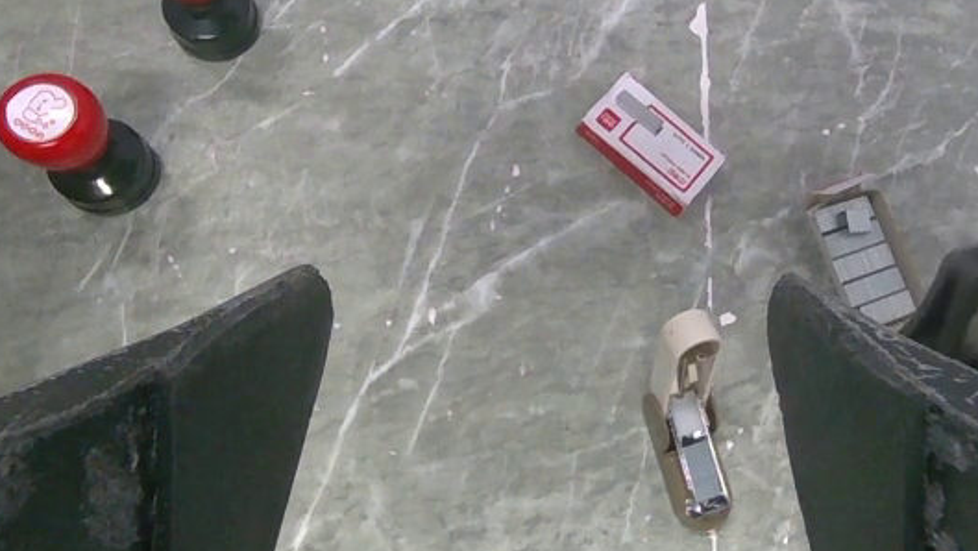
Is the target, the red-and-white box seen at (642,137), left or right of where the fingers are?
right
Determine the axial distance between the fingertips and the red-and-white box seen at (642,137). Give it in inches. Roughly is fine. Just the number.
8
